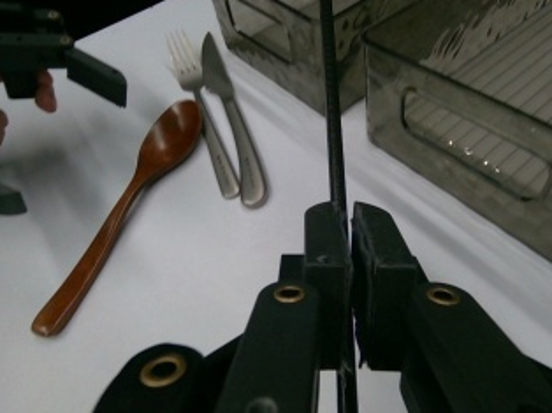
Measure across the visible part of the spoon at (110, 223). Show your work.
Actual size ≈ 17.6 cm
Endpoints: (33, 329), (196, 106)
Size in the image = √((196 - 33)² + (329 - 106)²) = 276 px
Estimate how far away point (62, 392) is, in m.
0.194
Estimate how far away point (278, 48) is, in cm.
27.7
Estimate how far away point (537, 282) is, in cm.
18.7
